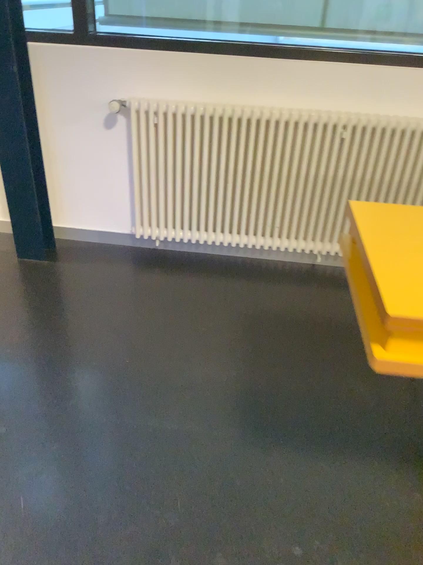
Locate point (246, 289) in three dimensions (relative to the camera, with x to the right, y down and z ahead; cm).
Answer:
(19, 7, 247)

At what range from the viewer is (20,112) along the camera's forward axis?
223cm

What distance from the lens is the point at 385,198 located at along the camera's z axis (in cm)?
238

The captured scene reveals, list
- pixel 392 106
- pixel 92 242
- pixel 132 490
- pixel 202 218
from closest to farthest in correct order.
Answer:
pixel 132 490 < pixel 392 106 < pixel 202 218 < pixel 92 242

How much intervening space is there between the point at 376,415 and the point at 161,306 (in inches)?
42.8

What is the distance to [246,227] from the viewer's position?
259 centimetres

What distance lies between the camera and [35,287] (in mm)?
2381

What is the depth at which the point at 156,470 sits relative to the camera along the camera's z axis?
1.51 m

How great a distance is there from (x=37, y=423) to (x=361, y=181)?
1837 millimetres

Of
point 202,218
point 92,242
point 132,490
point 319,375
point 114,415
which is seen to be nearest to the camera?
point 132,490

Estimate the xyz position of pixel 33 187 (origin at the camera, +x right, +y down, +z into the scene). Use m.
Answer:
(-0.92, -0.46, 2.43)

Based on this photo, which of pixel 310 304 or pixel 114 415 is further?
pixel 310 304

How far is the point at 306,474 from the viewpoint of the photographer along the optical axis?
5.02 feet

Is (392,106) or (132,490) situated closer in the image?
(132,490)

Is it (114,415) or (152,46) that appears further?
(152,46)

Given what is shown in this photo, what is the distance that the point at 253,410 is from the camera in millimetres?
1748

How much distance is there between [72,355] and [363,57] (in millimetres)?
1870

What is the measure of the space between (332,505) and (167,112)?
1841 mm

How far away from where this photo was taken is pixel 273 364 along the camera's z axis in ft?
6.49

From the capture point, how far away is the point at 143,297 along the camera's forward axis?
92.7 inches

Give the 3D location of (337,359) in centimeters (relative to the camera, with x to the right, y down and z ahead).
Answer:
(55, 36, 202)

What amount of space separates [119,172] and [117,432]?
4.84 feet

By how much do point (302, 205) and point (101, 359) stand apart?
4.32ft
